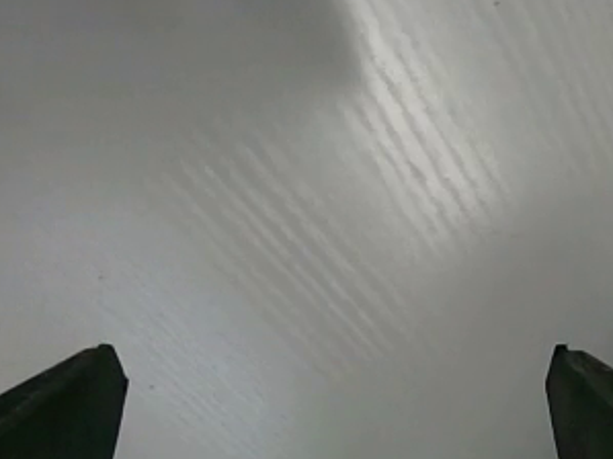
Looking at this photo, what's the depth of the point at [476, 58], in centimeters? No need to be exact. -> It's 21 centimeters away.
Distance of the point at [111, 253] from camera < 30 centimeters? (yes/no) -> yes
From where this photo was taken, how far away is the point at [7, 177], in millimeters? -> I'd estimate 211 millimeters.
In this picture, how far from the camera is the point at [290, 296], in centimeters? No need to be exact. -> Somewhere near 24 centimeters.
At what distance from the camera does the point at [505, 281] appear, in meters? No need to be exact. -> 0.25 meters from the camera.
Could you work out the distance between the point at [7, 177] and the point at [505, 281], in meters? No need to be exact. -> Close to 0.15 meters.
